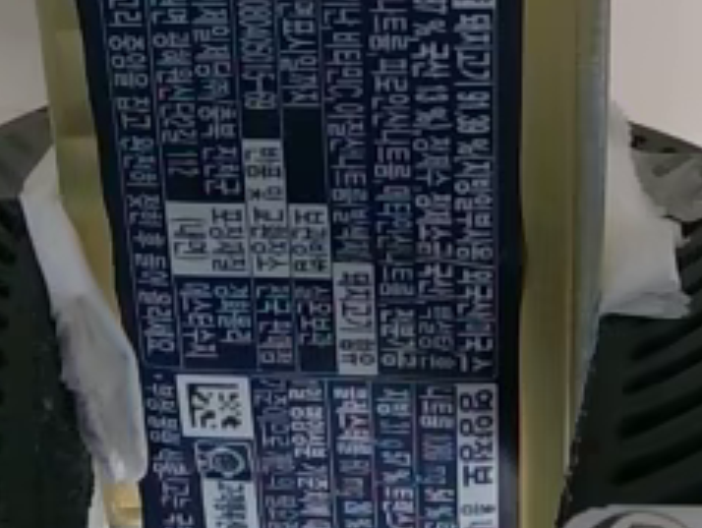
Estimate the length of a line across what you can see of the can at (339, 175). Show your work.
True span ≈ 4.5 cm
Edge pixels: (60, 175), (600, 175)
Span in the image = 600 - 60 = 540 px
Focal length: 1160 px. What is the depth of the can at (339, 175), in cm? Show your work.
Distance = focal length · true span / span in the image = 1160 · 4.5 / 540 = 9.7 cm
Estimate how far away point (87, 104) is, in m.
0.096
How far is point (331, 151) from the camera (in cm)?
9.5
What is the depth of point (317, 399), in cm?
10.4
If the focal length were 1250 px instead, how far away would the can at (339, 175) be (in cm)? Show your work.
Distance = focal length · true span / span in the image = 1250 · 4.5 / 540 = 10.4 cm
